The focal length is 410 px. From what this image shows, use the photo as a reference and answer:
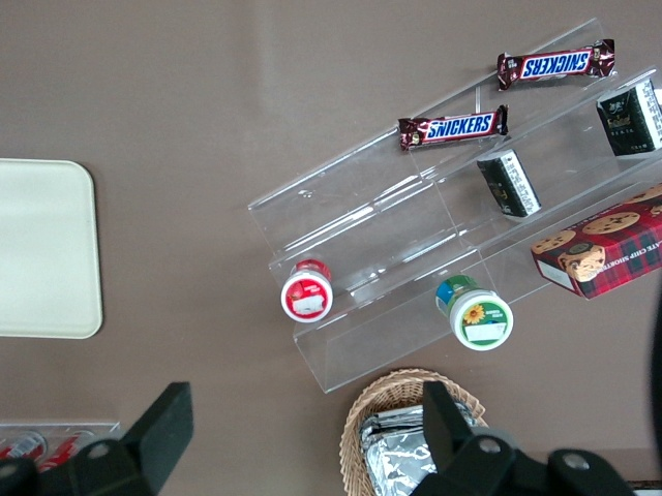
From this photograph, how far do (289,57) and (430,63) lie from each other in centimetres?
18.9

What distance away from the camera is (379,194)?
0.573 metres

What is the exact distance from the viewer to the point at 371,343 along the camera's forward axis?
0.515m

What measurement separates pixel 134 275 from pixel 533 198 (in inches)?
20.97

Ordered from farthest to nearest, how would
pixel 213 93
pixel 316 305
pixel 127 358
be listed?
pixel 127 358 > pixel 213 93 > pixel 316 305

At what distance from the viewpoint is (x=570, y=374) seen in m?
0.622

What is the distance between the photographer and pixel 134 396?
0.626 m

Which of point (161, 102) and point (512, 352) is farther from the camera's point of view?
point (512, 352)

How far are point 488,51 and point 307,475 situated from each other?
0.674m

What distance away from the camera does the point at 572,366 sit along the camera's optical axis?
2.032 ft

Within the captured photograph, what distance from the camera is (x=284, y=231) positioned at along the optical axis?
1.920 ft

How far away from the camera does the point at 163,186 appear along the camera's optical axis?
57.4cm

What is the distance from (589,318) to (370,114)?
43.6 cm

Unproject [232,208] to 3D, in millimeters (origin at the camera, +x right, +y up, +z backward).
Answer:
(-148, 52, -579)

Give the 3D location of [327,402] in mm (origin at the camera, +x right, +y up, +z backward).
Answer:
(-15, -241, -626)

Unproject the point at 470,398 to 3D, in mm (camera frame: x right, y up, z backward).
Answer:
(190, -220, -590)

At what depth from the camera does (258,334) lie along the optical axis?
0.610 metres

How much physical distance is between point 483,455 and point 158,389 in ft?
2.068

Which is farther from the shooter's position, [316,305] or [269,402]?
[269,402]

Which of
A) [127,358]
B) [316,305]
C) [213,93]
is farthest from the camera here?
[127,358]

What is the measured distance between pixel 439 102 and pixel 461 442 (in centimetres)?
52.5

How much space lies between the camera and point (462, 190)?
22.75 inches
